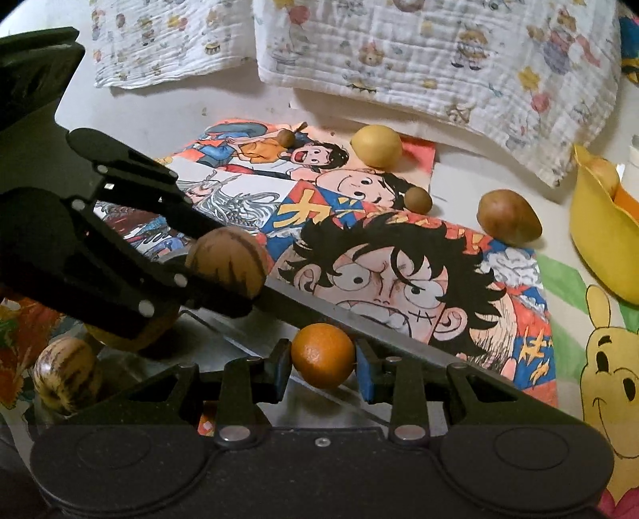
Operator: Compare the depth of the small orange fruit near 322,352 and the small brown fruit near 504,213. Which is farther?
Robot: small brown fruit
